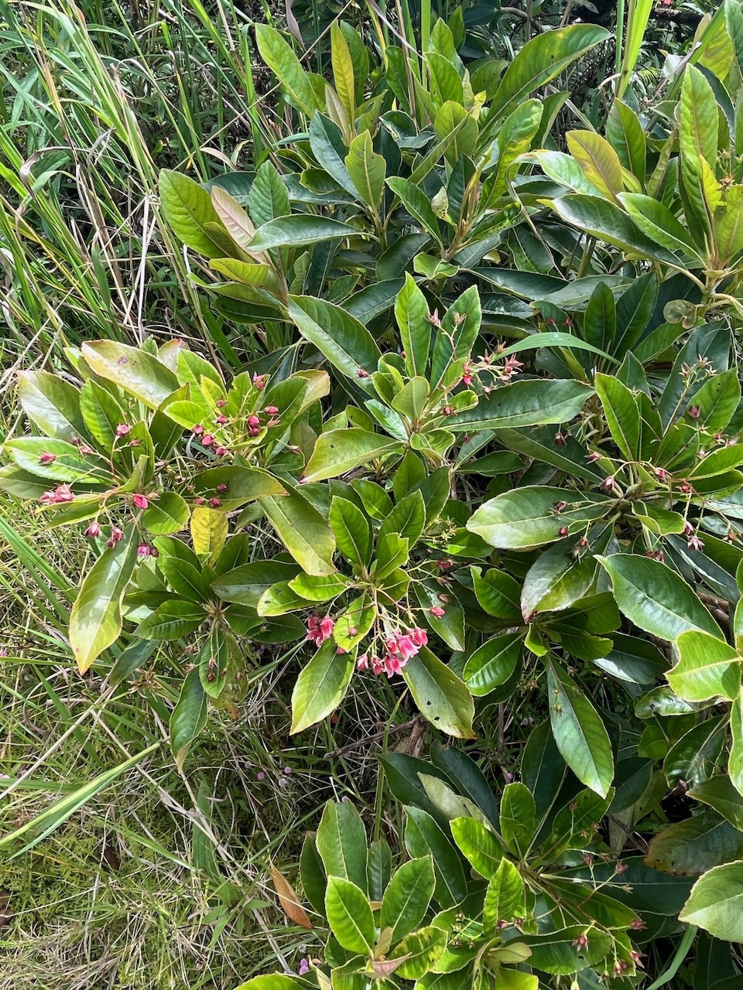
Between the green leaf at (102,602) and the brown dead leaf at (289,900), what's closest to the camera?
1) the green leaf
2) the brown dead leaf
1
What's the distance to the pink flower cluster at (395,653) from the camera position?
1) 62cm
2) 135cm
1
camera to the surface at (219,592) distance pls
1) 116cm
2) 311cm
3) 190cm
4) 71cm
4
What's the depth to the surface at (622,661)?
1) 40cm
2) 122cm
3) 70cm
3
What's the z-distance of the surface at (570,558) from the camera?
1) 31cm
2) 147cm
3) 68cm
4) 14cm
3
Tell me if the surface at (369,539) is nearer to the camera than 30cm.
1) Yes
2) No
2
Distance of the pink flower cluster at (395,653) relative to the brown dead leaf at (289,900)?
1) 18cm
2) 35cm
3) 71cm
2
